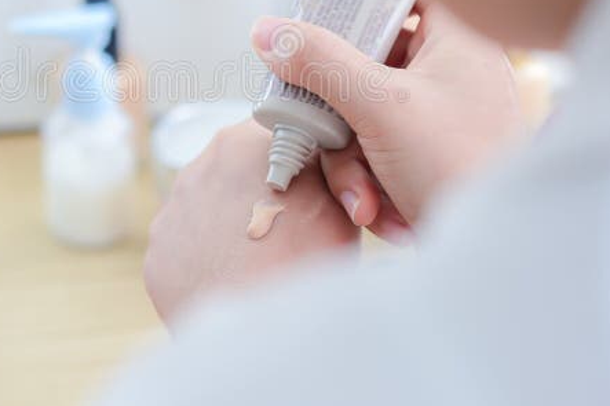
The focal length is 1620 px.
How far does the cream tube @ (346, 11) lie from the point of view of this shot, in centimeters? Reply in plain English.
The cream tube @ (346, 11) appears at a camera distance of 56.0 centimeters.
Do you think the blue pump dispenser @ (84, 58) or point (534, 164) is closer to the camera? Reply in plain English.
Looking at the blue pump dispenser @ (84, 58) and point (534, 164), what sits nearer the lens is point (534, 164).
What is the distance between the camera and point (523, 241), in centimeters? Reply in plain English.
Seen from the camera, point (523, 241) lies at a depth of 37.9 centimeters.
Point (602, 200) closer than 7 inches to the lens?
No
